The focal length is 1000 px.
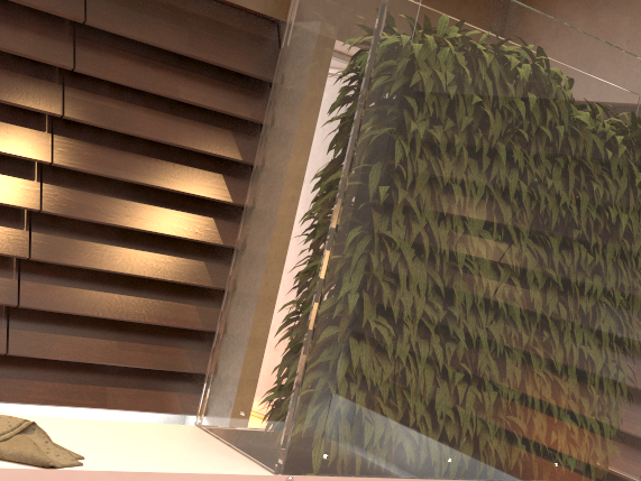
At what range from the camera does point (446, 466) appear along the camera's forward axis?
8.35ft

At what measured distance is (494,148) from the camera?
2.47 metres

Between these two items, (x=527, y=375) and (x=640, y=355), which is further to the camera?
(x=640, y=355)

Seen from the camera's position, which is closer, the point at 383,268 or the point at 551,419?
the point at 383,268

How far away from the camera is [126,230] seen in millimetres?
4170

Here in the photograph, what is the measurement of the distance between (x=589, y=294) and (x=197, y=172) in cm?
202

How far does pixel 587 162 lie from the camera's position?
2.70 m

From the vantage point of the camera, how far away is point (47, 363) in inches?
159

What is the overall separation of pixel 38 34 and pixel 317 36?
1799 millimetres

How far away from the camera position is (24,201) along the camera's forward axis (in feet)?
12.4

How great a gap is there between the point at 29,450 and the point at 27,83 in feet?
7.20

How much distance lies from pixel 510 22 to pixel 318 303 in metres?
0.85

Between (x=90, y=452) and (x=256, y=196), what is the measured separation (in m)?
0.73

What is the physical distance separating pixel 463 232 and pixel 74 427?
3.34ft

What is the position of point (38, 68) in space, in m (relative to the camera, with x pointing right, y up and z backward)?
(-1.10, 0.67, -3.82)

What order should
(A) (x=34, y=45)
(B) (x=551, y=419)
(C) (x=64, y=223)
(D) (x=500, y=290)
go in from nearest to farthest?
(D) (x=500, y=290) → (B) (x=551, y=419) → (A) (x=34, y=45) → (C) (x=64, y=223)

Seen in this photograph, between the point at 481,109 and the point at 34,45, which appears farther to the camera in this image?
the point at 34,45

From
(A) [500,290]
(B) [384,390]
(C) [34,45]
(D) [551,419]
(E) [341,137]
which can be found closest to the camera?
(E) [341,137]

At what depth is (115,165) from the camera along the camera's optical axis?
4.01 meters

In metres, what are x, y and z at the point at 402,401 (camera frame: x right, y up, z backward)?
(0.19, -0.38, -2.42)

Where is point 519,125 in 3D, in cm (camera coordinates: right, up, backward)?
(50, 29, -251)

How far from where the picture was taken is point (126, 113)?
4.02 meters

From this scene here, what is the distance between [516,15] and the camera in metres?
2.45
